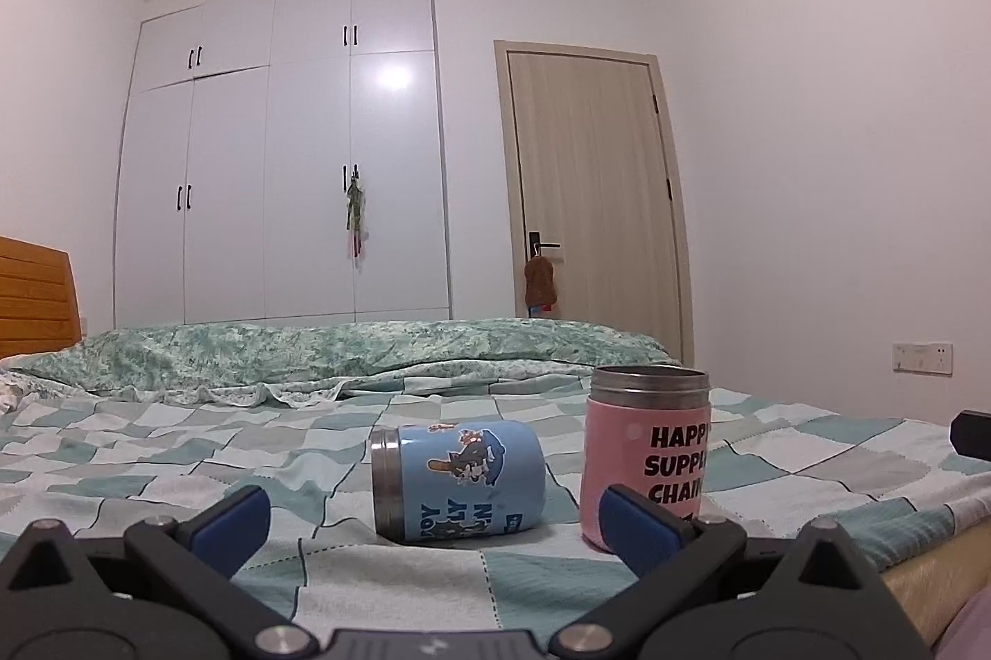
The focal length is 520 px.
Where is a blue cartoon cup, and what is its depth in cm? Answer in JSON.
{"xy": [460, 485], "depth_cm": 32.5}
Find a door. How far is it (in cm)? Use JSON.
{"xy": [591, 197], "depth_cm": 236.5}
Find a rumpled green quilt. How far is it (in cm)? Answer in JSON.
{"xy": [335, 350], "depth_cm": 121.5}
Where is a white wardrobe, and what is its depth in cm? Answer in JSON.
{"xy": [300, 177], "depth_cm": 230.3}
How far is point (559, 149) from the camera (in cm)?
234.9
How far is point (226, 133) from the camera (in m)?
2.276
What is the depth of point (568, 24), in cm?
232.2
